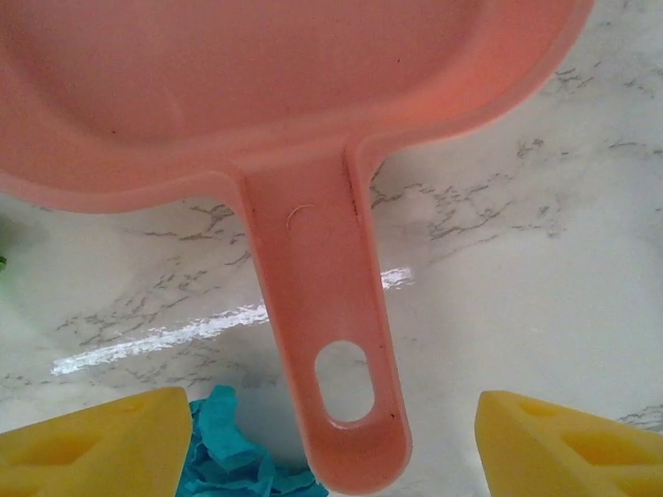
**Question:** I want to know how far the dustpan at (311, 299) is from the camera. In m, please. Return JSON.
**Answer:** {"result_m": 0.098}

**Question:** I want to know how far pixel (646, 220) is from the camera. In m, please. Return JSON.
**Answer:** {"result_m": 0.137}

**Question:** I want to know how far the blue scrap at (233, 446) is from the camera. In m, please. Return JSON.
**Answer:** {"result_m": 0.127}

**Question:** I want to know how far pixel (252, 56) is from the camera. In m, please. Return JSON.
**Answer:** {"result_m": 0.102}

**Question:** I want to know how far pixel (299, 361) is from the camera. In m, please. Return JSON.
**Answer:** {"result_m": 0.102}

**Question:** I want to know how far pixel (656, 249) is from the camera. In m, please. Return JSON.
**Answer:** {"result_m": 0.142}

